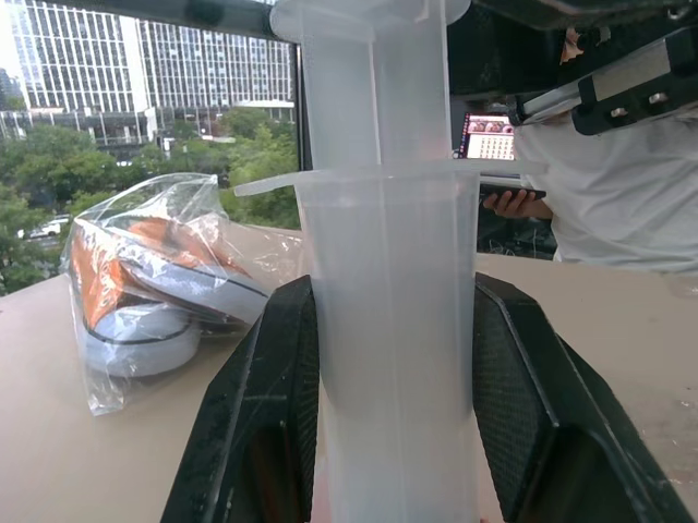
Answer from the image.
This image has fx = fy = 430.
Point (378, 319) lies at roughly 0.08 m from the camera.
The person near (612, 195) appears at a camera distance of 0.90 m.
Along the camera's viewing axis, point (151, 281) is 0.34 m out.
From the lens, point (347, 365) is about 0.09 m away.
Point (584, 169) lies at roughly 0.90 m from the camera.
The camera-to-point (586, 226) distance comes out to 0.96 m.
